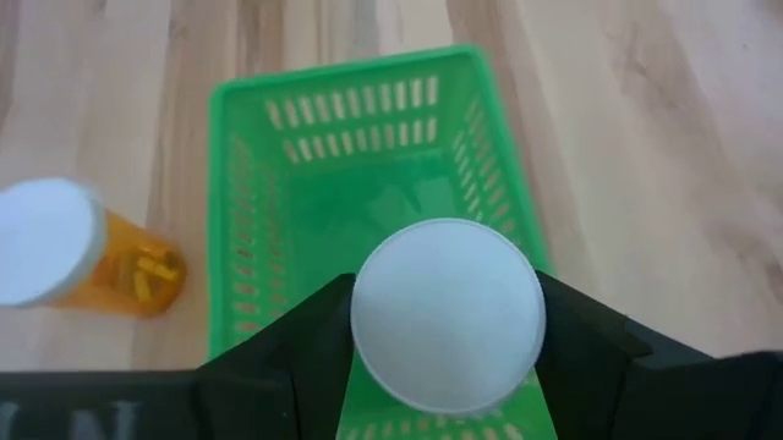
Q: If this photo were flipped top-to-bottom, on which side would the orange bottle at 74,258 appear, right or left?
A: Left
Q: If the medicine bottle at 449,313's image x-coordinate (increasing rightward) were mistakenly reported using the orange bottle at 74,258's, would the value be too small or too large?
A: Too small
